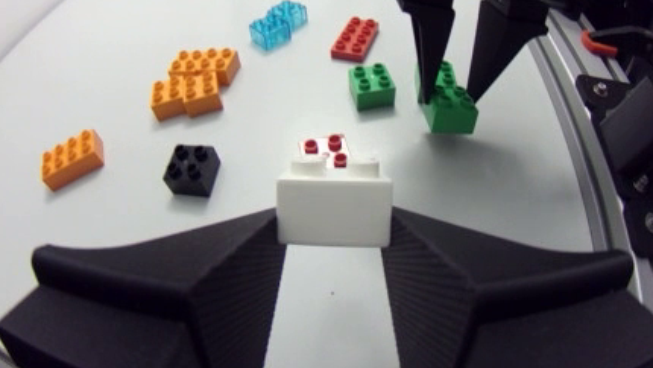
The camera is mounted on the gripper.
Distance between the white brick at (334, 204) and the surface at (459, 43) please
about 29.2 centimeters
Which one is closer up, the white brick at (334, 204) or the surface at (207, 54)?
the white brick at (334, 204)
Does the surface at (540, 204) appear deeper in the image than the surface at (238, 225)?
yes
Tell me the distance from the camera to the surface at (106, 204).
about 23.3 centimeters
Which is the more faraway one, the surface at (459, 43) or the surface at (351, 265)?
the surface at (459, 43)
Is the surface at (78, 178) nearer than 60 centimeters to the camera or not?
yes
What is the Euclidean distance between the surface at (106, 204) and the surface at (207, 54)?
about 16.4 centimeters
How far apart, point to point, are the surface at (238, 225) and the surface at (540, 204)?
about 21.0 centimeters
